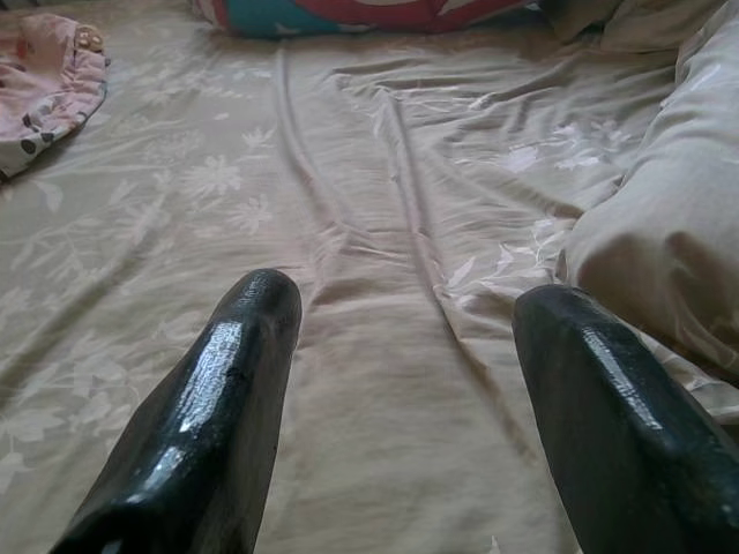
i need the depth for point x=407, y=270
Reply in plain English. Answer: 43.5 cm or so.
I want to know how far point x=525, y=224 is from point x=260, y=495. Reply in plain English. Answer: About 43.8 cm apart.
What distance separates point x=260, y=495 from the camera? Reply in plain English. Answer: Looks like 7.7 cm.
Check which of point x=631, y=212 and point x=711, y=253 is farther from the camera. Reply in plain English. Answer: That's point x=631, y=212.
